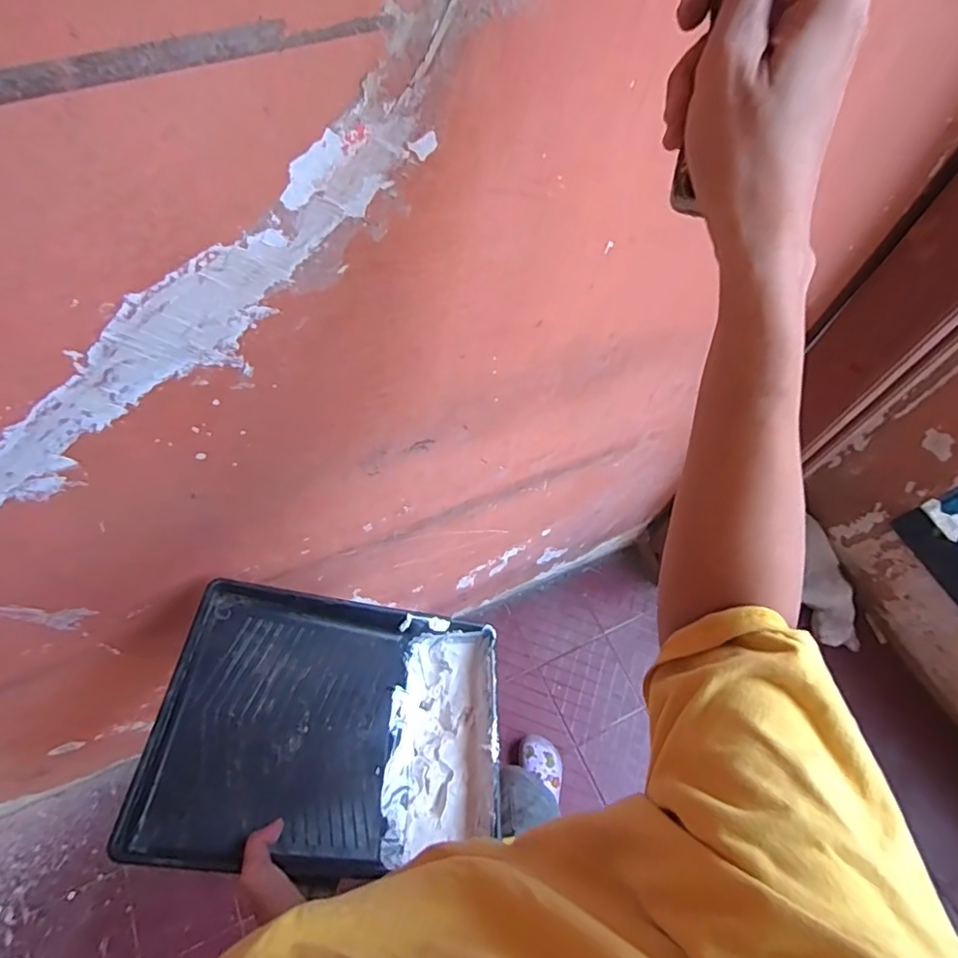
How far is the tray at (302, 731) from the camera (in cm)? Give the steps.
Endpoints: (112, 827), (499, 824)
True size ≈ 42.0 cm
Size in the image = √((499 − 112)² + (827 − 824)²) = 387 px
Focal length ≈ 560 px
Depth = focal length × true size ÷ size in the image = 560 × 42.0 ÷ 387 = 60.8 cm
